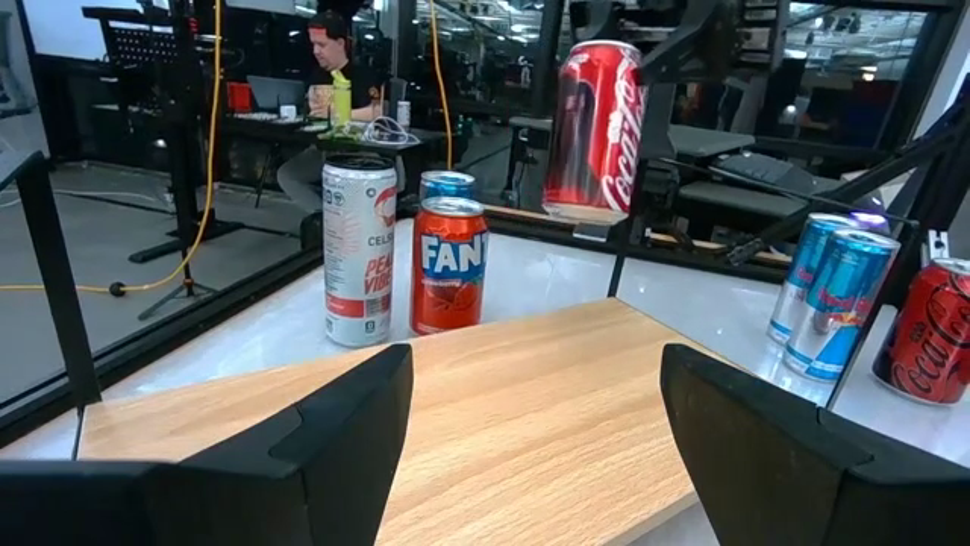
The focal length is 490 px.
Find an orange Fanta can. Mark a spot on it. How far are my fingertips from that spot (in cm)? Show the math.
Where the fingertips would meet: pixel (534, 364), depth: about 11.0 cm
Orange Fanta can: pixel (452, 261), depth: about 40.8 cm
Forward = object depth - fingertip depth = 40.8 - 11.0 = 29.8 cm
Right of the fingertips: about -4.1 cm
Down from the fingertips: about -3.3 cm
Straight-line distance = sqrt(forward^2 + right^2 + down^2) = sqrt(29.8^2 + (-4.1)^2 + (-3.3)^2) = 30.3 cm
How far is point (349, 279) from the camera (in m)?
0.398
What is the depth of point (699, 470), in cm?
9.0
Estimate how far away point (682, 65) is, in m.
0.366
